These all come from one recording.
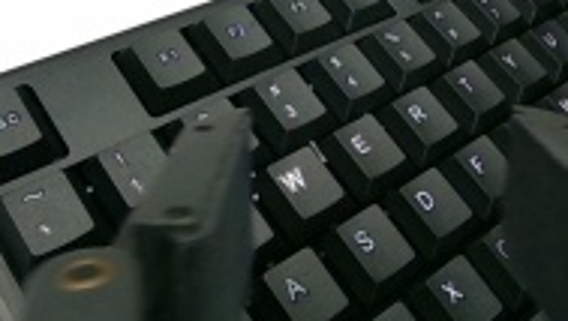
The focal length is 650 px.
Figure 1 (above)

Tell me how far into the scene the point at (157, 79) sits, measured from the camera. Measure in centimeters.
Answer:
14 cm
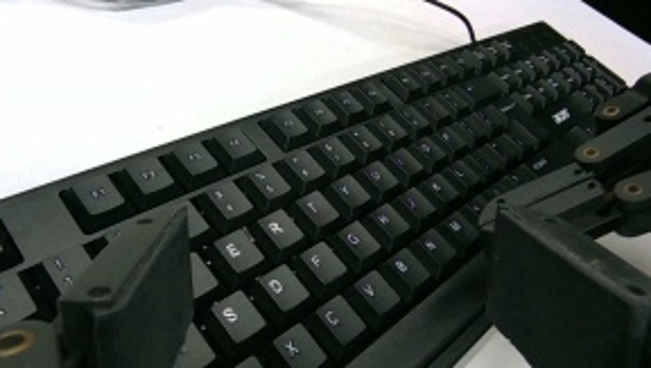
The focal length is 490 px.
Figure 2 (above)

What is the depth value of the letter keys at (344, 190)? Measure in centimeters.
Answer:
20 cm
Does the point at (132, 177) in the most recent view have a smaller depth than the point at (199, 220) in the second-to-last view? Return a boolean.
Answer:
false
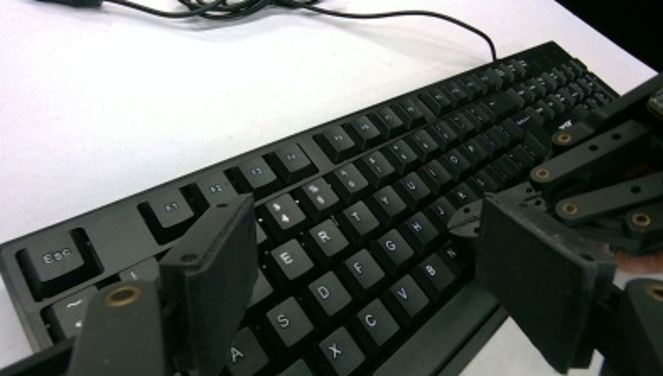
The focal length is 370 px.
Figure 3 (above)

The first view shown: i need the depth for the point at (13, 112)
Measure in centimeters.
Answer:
13 cm
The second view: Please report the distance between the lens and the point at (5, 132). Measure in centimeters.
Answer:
19 cm
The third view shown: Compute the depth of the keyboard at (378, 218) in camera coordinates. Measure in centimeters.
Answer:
17 cm
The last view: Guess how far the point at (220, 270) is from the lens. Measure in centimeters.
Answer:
8 cm
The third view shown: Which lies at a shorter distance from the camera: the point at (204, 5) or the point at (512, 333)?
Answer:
the point at (512, 333)
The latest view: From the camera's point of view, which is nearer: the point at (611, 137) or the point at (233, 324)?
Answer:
the point at (233, 324)
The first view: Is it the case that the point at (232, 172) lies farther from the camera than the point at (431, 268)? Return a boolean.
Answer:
false
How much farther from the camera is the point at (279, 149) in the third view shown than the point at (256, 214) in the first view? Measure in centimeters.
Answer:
4 cm
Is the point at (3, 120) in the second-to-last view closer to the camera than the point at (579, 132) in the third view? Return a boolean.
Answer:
false
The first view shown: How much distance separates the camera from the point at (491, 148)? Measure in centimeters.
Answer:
16 cm
